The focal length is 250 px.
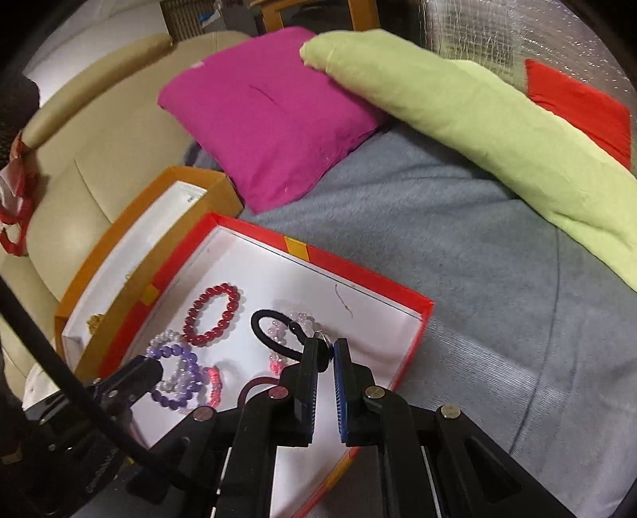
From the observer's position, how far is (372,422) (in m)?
0.07

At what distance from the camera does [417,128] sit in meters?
0.25

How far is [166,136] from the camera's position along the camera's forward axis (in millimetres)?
351

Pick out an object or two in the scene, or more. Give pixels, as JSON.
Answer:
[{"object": "black hair tie", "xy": [275, 331]}, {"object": "pink bead bracelet", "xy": [279, 361]}]

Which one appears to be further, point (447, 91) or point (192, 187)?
point (192, 187)

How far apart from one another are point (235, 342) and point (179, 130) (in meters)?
0.45

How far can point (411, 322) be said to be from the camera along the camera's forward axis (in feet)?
0.57

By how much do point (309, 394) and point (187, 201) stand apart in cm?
36.8

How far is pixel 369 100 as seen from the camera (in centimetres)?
25.7

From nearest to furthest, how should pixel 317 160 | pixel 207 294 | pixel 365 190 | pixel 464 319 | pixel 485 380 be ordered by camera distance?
pixel 485 380, pixel 464 319, pixel 207 294, pixel 365 190, pixel 317 160

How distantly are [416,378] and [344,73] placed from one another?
1.139 feet

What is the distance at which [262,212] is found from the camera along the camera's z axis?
0.28 m

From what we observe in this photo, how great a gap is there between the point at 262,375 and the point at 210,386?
0.05 m

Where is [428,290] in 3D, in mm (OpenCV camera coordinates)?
(90, 8, 195)

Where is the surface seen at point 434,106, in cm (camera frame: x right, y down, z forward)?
(13.1, -20.5, 21.2)

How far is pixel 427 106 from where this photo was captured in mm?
216

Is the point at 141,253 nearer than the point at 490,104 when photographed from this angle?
No

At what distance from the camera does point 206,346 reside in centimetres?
20.1
